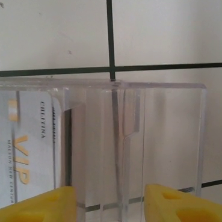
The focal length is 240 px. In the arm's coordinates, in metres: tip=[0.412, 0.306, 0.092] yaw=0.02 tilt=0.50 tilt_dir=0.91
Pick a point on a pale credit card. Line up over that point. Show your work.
Pale credit card: at (26, 156)
Spot straight below the gripper: (73, 152)
Error right in the image ~ -0.030 m
Error up in the image ~ 0.010 m
Image right, in the arm's axes = (cos(yaw), sin(yaw)) = (cos(0.02), sin(0.02)) = (1.000, 0.020)
Image up, in the arm's axes = (-sin(yaw), cos(yaw)) = (-0.020, 1.000)
Move = error right * image right + error up * image up = -0.030 * (1.000, 0.020) + 0.010 * (-0.020, 1.000) = (-0.030, 0.009) m
New position = tip + move = (0.412, 0.306) + (-0.030, 0.009) = (0.382, 0.315) m
Distance to move = sqrt((-0.030)**2 + 0.009**2) = 0.031 m
Already lined up (within 0.02 m)? 0.031 >= 0.02, so no
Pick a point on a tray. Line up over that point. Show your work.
Tray: at (164, 137)
Spot straight below the gripper: (73, 152)
Error right in the image ~ 0.072 m
Error up in the image ~ 0.005 m
Image right, in the arm's axes = (cos(yaw), sin(yaw)) = (cos(0.02), sin(0.02)) = (1.000, 0.020)
Image up, in the arm's axes = (-sin(yaw), cos(yaw)) = (-0.020, 1.000)
Move = error right * image right + error up * image up = 0.072 * (1.000, 0.020) + 0.005 * (-0.020, 1.000) = (0.072, 0.006) m
New position = tip + move = (0.412, 0.306) + (0.072, 0.006) = (0.484, 0.312) m
Distance to move = sqrt(0.072**2 + 0.006**2) = 0.072 m
Already lined up (within 0.02 m)? 0.072 >= 0.02, so no
